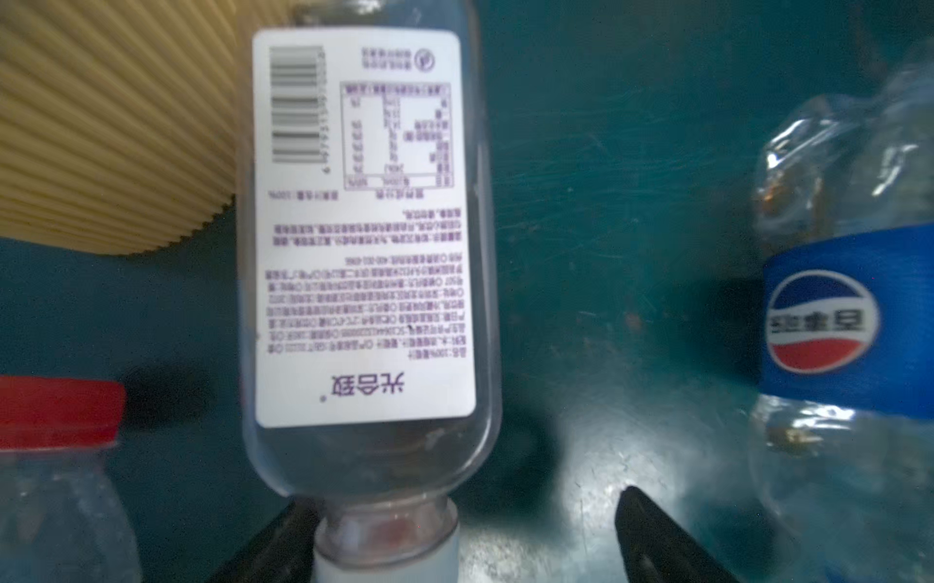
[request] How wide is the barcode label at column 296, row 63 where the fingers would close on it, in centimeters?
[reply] ~1.2 cm.
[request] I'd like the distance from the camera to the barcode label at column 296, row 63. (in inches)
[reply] ~2.8 in.
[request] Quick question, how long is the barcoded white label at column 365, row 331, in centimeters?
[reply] ~8.1 cm.
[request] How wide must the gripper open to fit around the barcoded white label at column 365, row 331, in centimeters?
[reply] ~4.6 cm.
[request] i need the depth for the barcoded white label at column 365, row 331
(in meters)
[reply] ~0.068 m.
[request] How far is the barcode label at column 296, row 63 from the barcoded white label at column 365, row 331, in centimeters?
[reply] ~5.7 cm.
